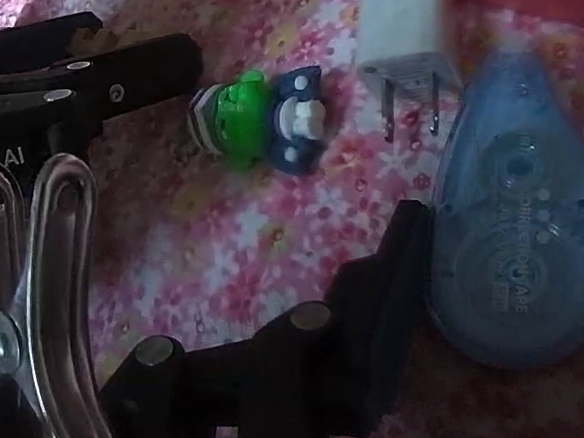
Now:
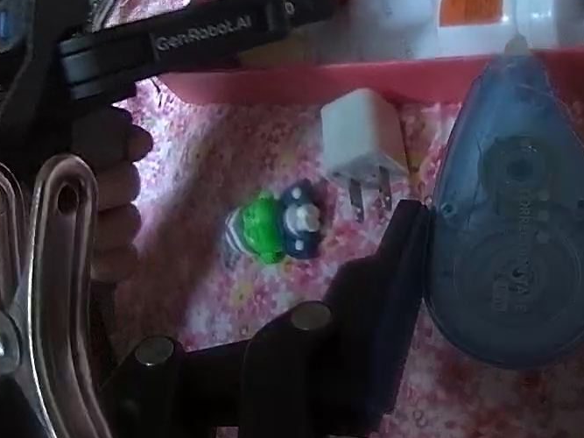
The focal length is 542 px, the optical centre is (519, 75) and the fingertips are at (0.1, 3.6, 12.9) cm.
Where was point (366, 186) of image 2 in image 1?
[402, 93]
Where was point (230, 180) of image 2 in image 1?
[203, 48]
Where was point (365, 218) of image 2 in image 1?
[393, 136]
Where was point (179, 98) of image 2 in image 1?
out of view
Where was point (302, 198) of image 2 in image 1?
[307, 91]
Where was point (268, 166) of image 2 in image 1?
[258, 39]
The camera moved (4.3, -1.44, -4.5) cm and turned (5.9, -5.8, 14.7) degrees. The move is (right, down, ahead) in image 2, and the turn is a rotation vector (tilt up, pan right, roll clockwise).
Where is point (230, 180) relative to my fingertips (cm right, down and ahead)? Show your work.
In image 1: (203, 48)
Lens distortion: too large to triangulate
Depth by eye ≈ 22.4 cm
Right of the camera ≈ -13.5 cm
Down from the camera ≈ 4.9 cm
Offset = (right, down, depth) - fingertips = (-13.5, 4.9, 22.4) - (0.1, 3.6, 12.9) = (-13.6, 1.3, 9.5) cm
Would closing now pinch that exact spot? no
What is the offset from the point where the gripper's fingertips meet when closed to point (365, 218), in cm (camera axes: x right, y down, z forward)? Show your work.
In image 1: (393, 136)
Lens distortion: small
Corrected for the turn = (393, 136) rotated by (-5.9, 5.8, -14.7) degrees = (474, 215)
Shift in x = 474 - 365 = 109 px
Pixels from centre = 474 - 519 = -45 px
Depth = (focal length × move right - pixels from centre × move ahead) / shift = (542 × 4.3 - (-45) × (-4.5)) / 109 = (2330.6 - 202.5) / 109 = 2128.1 / 109 = 19.5 cm
Right of the camera ≈ -5.8 cm
Down from the camera ≈ 5.4 cm
Offset = (right, down, depth) - fingertips = (-5.8, 5.4, 19.5) - (0.1, 3.6, 12.9) = (-5.9, 1.8, 6.6) cm
Would closing now pinch that exact spot? no
